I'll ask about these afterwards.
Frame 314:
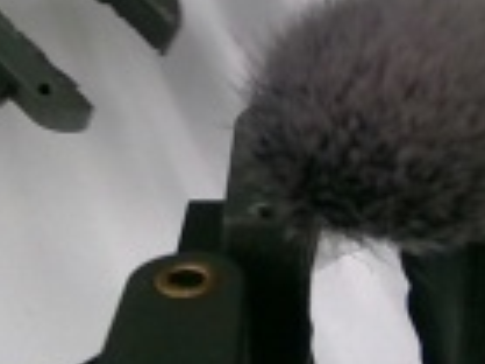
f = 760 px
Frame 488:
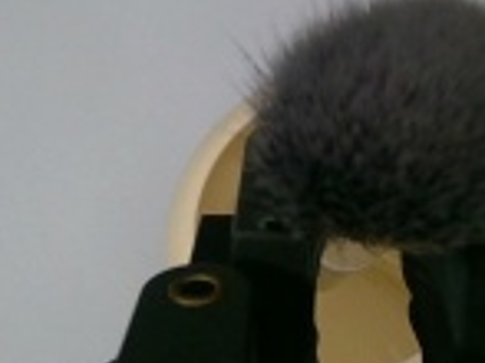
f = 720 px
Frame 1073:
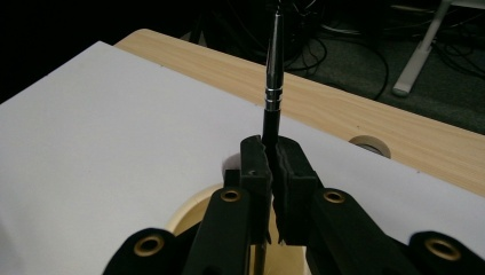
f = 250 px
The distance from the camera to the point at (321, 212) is 2.6 inches.
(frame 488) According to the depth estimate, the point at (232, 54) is 12.8 inches from the camera.
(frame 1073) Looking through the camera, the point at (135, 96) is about 15.3 inches away.
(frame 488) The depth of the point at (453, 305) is 3.1 inches.
